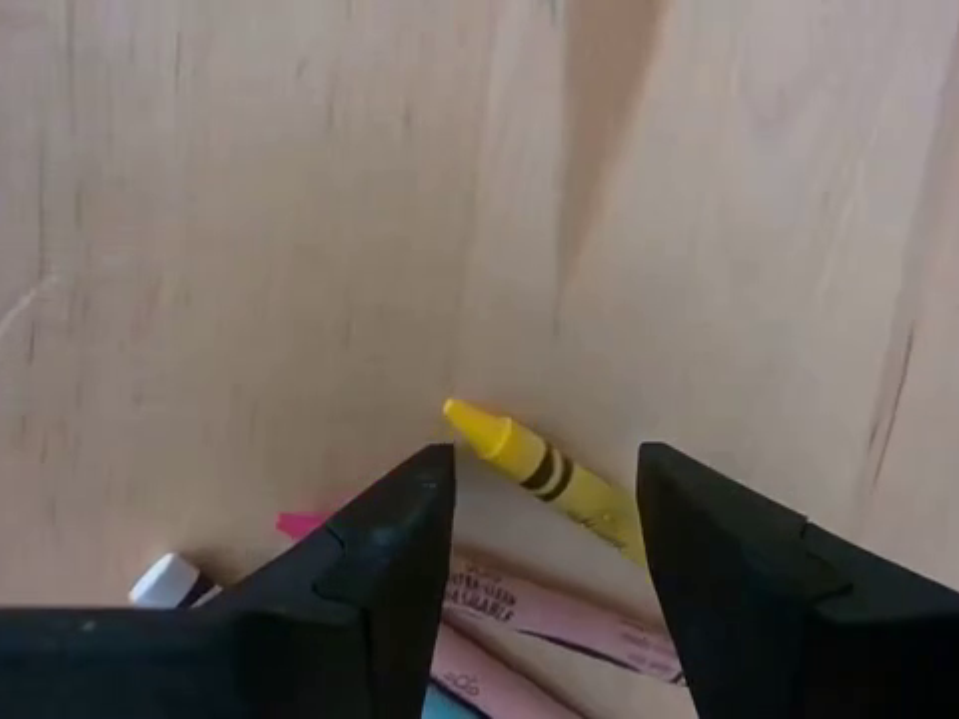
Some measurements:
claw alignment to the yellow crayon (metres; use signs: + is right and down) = +0.01, +0.01
